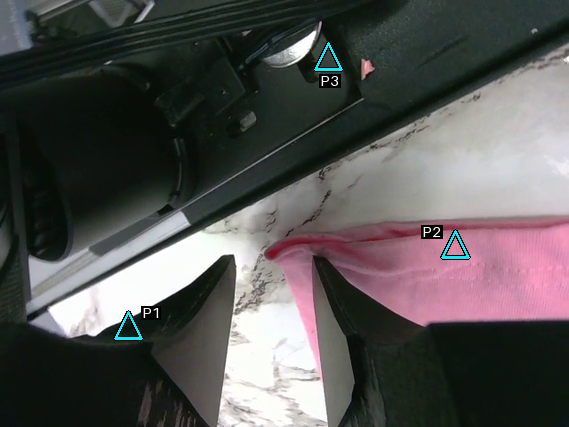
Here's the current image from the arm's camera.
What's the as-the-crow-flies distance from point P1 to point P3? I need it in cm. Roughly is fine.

10 cm

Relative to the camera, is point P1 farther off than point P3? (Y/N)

N

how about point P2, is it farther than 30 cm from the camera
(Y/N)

N

